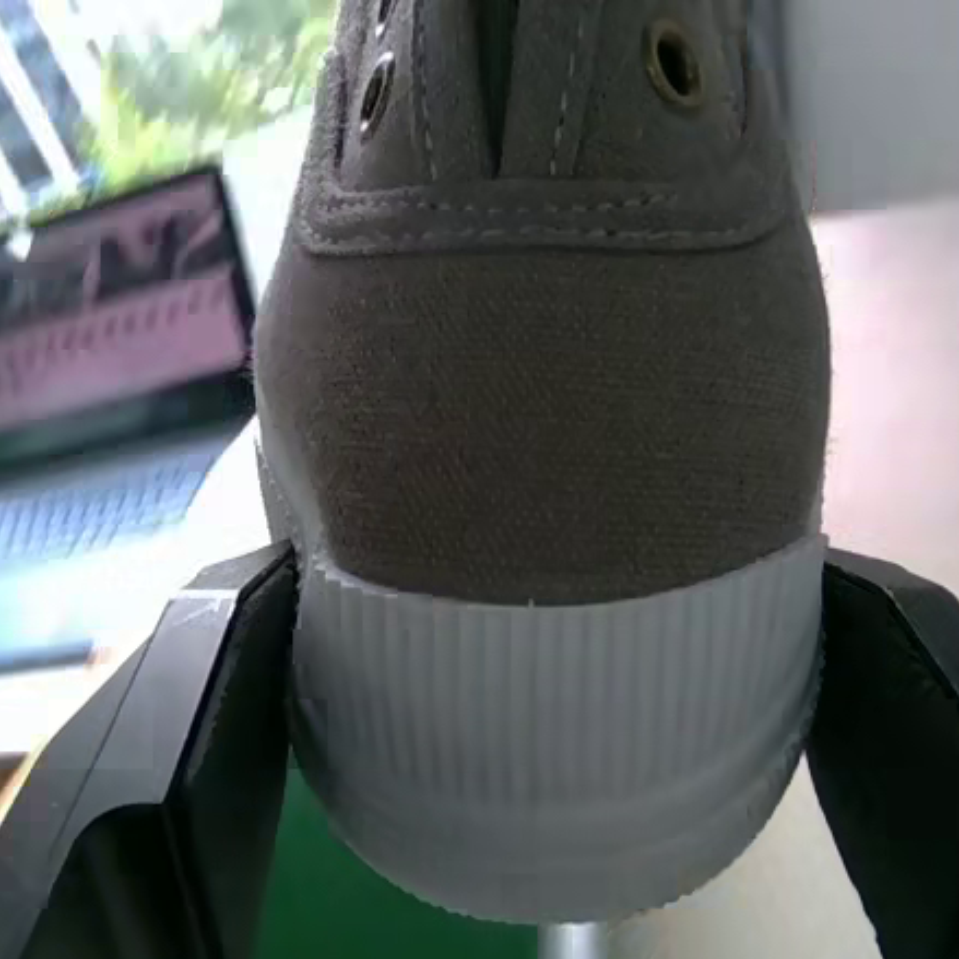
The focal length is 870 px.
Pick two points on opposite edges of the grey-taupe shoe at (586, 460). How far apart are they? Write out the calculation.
Physical size ~ 5.2 cm
Opposite edges: (265, 460), (822, 460)
Size in the image = 822 - 265 = 557 px
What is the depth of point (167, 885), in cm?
6.4
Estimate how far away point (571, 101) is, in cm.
6.8
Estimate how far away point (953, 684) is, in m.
0.069
